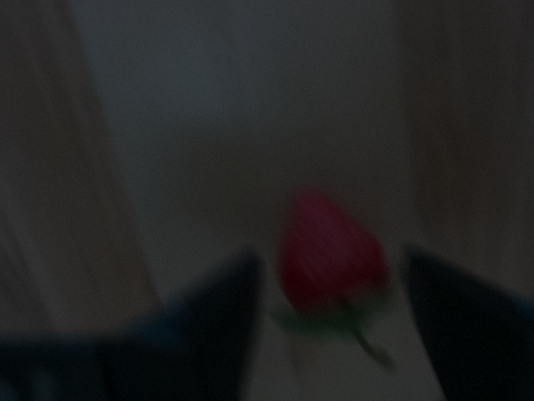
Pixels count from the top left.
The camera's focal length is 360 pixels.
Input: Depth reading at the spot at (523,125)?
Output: 10.2 cm
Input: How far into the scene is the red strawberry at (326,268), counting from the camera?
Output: 9.4 cm
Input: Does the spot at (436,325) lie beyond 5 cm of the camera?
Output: yes
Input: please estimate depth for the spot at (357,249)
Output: 9.6 cm
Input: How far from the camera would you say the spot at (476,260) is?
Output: 11.7 cm
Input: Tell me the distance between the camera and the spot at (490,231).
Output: 11.3 cm
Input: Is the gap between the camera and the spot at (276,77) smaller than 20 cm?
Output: yes
